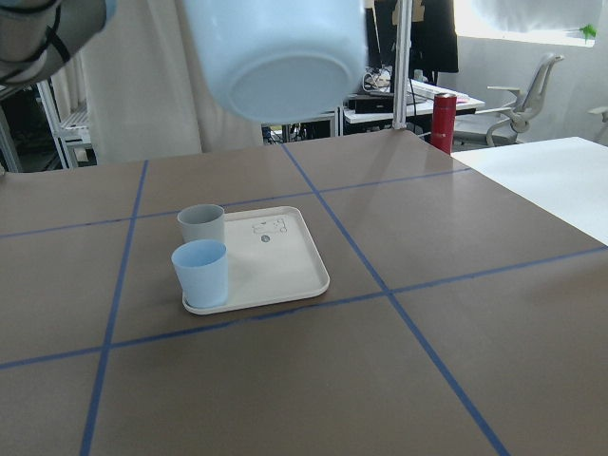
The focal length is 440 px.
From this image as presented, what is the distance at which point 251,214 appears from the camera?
2.969ft

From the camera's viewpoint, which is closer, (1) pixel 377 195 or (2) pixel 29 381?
(2) pixel 29 381

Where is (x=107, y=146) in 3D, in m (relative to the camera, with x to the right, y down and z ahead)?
(-0.798, -0.323, 1.777)

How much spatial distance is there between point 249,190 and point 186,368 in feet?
1.84

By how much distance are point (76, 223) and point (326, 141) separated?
742mm

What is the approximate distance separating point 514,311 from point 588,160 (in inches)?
40.76

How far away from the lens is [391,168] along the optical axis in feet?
3.65

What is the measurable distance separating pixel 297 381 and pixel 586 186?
1076mm

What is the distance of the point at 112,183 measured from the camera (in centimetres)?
111.8

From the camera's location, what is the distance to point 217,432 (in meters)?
0.46

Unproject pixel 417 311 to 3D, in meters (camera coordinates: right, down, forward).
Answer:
(0.156, 0.118, 0.612)

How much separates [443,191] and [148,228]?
0.63m

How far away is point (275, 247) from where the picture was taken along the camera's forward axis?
78.6 centimetres

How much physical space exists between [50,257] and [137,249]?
0.15 metres

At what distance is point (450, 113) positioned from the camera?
127.2 cm

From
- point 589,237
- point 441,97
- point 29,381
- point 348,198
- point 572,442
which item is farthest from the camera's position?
point 441,97

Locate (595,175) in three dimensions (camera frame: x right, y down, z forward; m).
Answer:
(0.839, -0.148, 1.267)

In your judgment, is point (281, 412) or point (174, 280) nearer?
point (281, 412)

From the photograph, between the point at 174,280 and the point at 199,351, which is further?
the point at 174,280

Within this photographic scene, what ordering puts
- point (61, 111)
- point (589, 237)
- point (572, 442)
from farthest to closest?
point (61, 111), point (589, 237), point (572, 442)

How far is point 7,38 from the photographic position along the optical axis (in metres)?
0.37

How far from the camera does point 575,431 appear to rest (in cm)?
43.3

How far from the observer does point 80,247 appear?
32.48 inches
